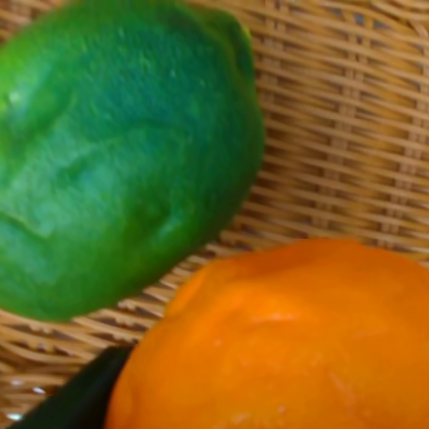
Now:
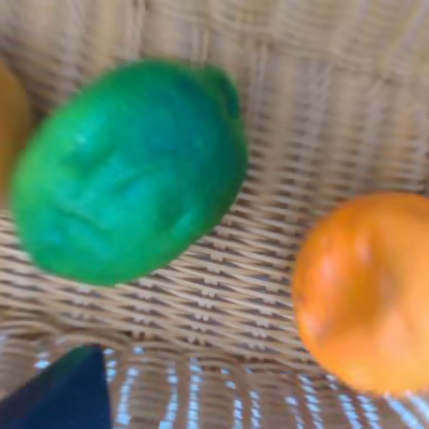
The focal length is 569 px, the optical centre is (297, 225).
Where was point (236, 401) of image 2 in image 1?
out of view
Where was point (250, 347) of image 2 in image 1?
hidden
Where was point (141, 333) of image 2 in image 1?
hidden
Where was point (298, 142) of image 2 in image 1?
[330, 119]
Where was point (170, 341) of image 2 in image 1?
hidden
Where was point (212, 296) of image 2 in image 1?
hidden
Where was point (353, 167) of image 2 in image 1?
[402, 153]
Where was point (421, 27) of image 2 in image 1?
out of view
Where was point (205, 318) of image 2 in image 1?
hidden
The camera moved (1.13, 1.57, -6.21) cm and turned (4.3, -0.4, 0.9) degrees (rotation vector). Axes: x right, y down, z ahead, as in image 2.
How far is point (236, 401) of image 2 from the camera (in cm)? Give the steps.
Match in image 1: out of view, so can't triangulate
Depth ≈ 23.8 cm
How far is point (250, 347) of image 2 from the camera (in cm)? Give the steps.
Match in image 1: hidden, so can't triangulate
Depth ≈ 25.9 cm
